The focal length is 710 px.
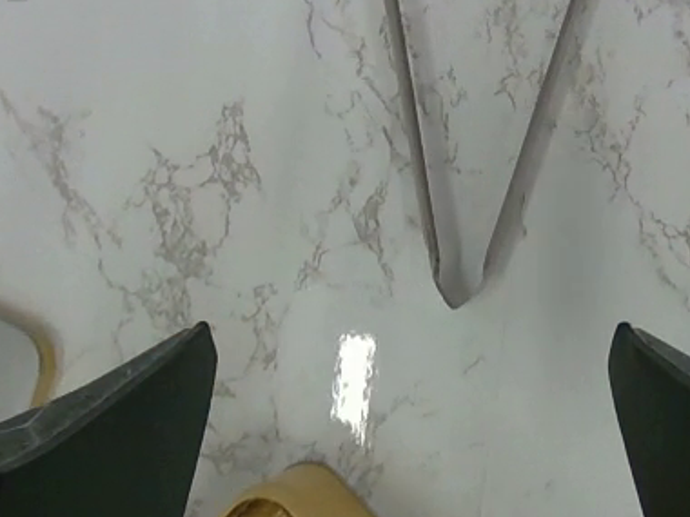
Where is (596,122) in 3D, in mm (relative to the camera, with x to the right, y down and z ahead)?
(115, -62, 314)

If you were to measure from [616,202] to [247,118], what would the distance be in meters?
0.19

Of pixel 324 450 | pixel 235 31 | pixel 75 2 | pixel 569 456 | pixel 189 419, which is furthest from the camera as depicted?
pixel 75 2

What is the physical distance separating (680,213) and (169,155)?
252mm

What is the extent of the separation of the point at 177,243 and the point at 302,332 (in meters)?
0.08

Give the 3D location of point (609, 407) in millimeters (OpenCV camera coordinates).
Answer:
(116, 66, 303)

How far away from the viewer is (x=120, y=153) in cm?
38.6

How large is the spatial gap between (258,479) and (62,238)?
0.17m

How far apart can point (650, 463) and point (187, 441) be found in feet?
0.28

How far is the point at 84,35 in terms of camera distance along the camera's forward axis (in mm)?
399

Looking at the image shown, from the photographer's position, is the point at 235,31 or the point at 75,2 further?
the point at 75,2

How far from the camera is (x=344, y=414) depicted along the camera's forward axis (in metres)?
0.34

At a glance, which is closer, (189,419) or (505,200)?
(189,419)

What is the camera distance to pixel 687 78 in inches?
11.92

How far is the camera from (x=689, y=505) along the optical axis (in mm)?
104

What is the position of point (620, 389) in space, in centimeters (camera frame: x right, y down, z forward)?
(5.7, 2.7, 14.1)

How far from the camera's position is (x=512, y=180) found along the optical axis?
32.3 cm

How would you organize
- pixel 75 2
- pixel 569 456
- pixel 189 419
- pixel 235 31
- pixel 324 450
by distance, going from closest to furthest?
pixel 189 419, pixel 569 456, pixel 324 450, pixel 235 31, pixel 75 2

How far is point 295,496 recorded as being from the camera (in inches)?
11.57

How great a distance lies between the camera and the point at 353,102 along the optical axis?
13.76 inches

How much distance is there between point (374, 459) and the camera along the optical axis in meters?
0.33

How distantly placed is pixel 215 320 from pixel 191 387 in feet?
0.74

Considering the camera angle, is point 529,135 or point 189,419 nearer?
point 189,419
